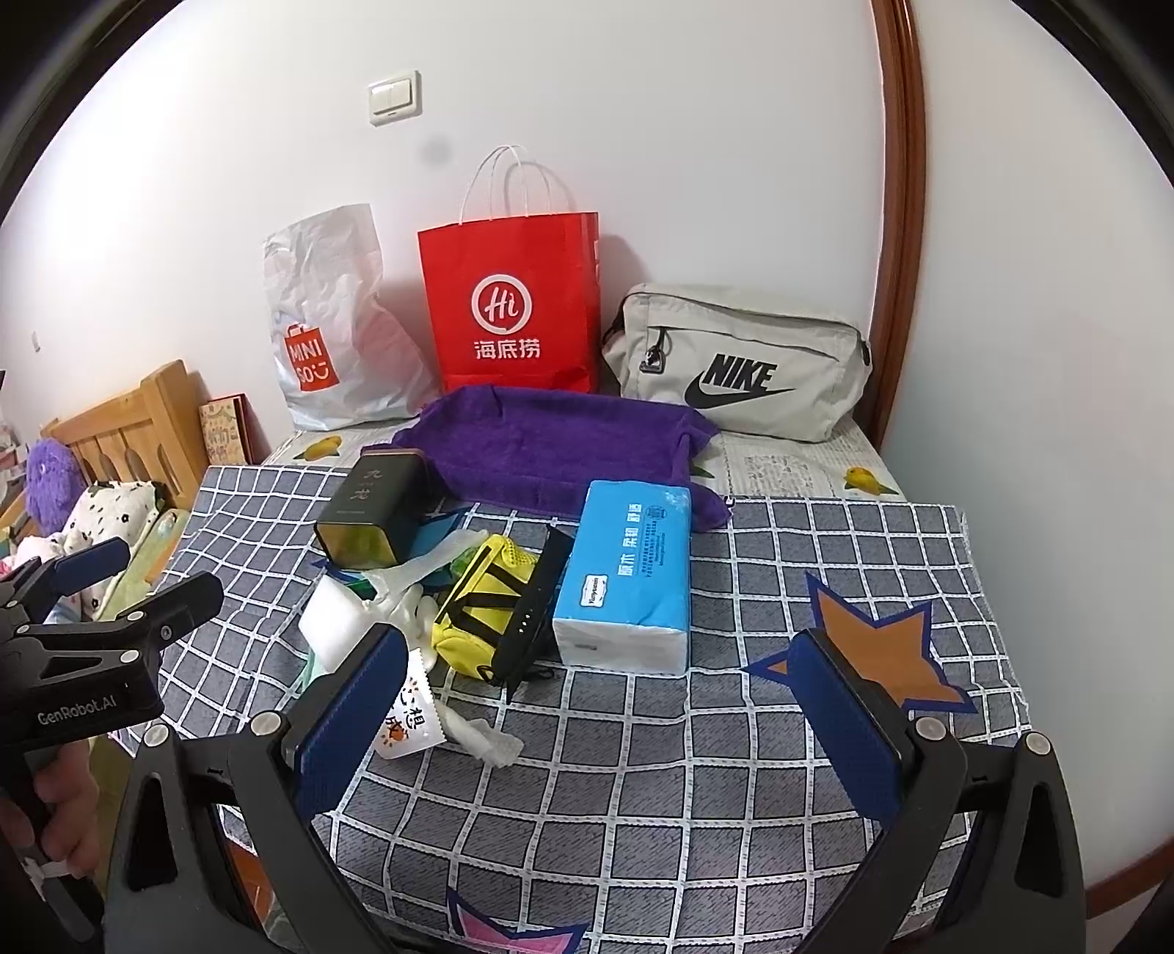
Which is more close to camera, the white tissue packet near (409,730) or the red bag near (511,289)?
The white tissue packet.
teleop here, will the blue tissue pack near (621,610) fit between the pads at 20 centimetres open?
Yes.
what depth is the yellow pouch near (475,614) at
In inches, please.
About 12.2 inches.
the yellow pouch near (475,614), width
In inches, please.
About 1.9 inches.
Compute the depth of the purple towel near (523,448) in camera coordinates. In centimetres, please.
About 54.4 centimetres.
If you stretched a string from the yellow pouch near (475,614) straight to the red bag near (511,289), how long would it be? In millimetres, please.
About 426 millimetres.
